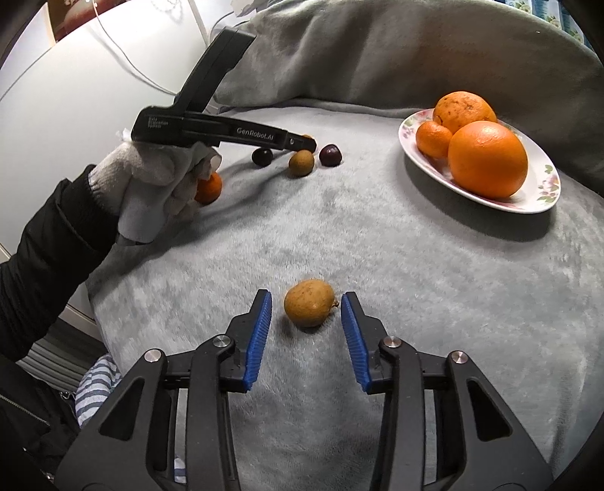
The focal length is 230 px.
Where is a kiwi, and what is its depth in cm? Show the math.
Position in the image: (309, 302)
Edges: (291, 321), (328, 284)
Span in pixels = sqrt((328 - 291)^2 + (321 - 284)^2) = 52 px
Actual span ≈ 2.8 cm
Depth = focal length * actual span / span in pixels = 230 * 2.8 / 52 = 12.4 cm
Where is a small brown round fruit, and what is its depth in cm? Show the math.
Position in the image: (302, 161)
Edges: (288, 163), (314, 163)
Span in pixels = 314 - 288 = 26 px
Actual span ≈ 2.5 cm
Depth = focal length * actual span / span in pixels = 230 * 2.5 / 26 = 22.1 cm
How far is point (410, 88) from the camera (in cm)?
23.8
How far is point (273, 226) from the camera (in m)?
0.19
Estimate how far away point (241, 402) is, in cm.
10.7
